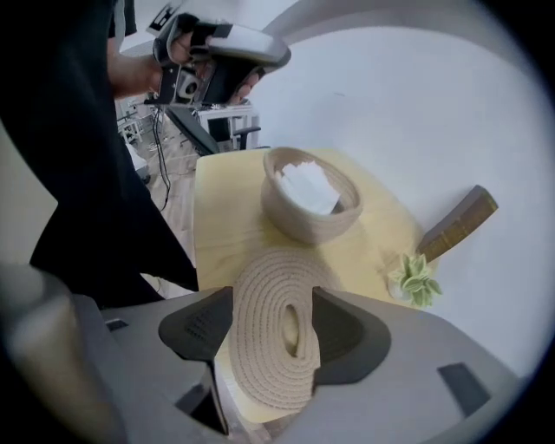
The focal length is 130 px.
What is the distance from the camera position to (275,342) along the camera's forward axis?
13.5 centimetres

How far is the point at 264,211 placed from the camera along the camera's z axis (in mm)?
255

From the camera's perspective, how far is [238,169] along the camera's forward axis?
0.340m

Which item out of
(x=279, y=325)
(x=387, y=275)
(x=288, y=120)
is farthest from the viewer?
(x=288, y=120)

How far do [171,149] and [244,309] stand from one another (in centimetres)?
268.5

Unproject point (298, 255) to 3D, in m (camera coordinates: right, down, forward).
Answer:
(0.034, 0.053, 0.210)

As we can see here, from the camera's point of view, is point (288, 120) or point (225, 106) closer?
point (288, 120)

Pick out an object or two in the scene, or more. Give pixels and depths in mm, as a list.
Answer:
- lid (259, 300): 165 mm
- basket (303, 225): 175 mm

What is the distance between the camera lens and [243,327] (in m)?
0.141

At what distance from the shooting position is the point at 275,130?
40.85 inches

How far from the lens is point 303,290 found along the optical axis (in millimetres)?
179

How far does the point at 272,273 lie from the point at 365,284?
0.532ft

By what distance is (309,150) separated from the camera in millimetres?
480

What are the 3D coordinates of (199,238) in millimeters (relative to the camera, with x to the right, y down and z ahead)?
(-136, 26, 209)

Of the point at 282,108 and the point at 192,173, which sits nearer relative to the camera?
the point at 282,108

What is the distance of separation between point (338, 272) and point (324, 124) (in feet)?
2.324

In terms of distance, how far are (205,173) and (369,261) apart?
44.3 centimetres

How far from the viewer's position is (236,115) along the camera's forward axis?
1.014m
